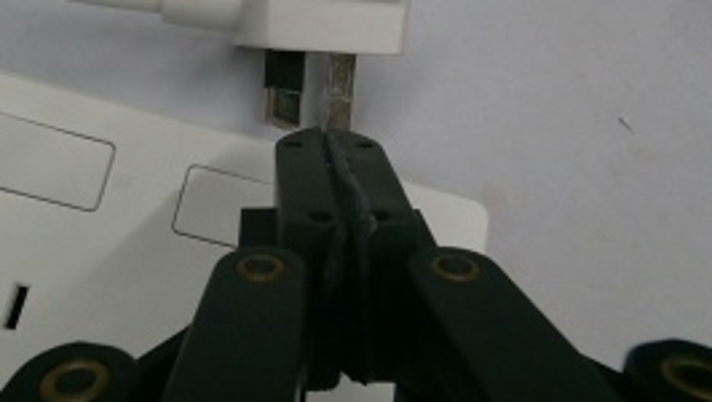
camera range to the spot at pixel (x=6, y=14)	0.129 metres.
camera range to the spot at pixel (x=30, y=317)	0.097 metres.
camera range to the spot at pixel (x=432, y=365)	0.070 metres.
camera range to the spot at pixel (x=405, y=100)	0.154 metres.
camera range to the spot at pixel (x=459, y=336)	0.064 metres.
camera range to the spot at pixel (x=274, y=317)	0.065 metres.
